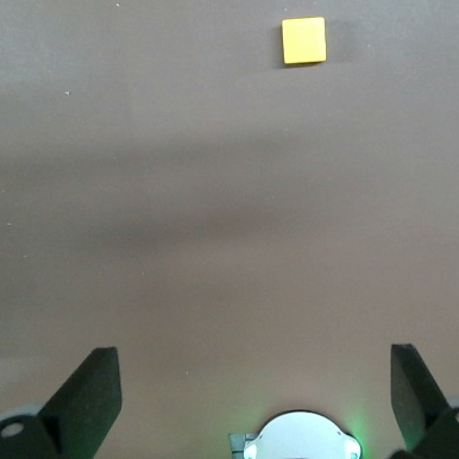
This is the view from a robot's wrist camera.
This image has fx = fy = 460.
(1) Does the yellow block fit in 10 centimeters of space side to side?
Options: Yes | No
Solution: Yes
